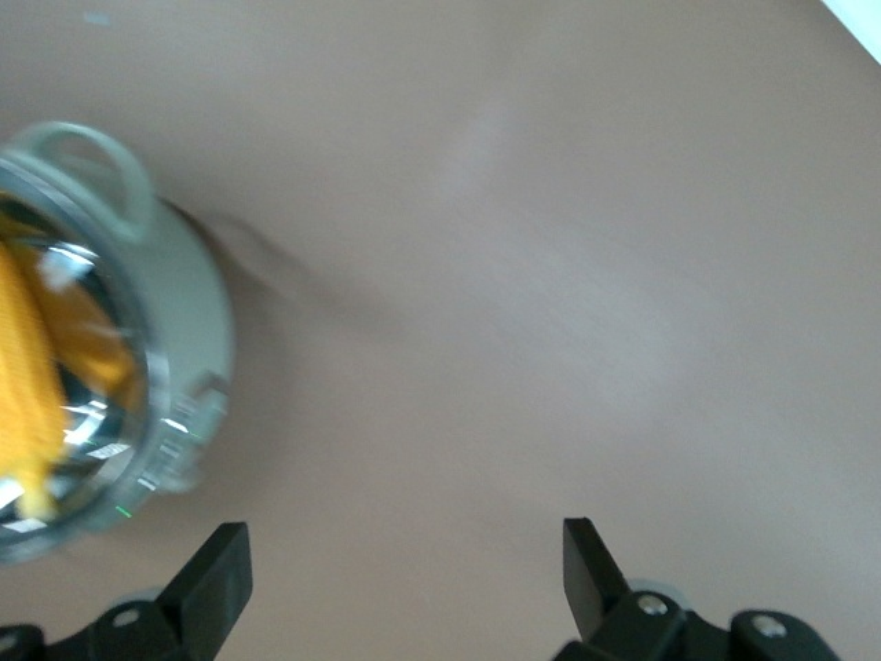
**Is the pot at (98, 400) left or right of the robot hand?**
My answer: left.

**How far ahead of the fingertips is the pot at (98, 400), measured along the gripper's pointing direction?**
6.7 in ahead.

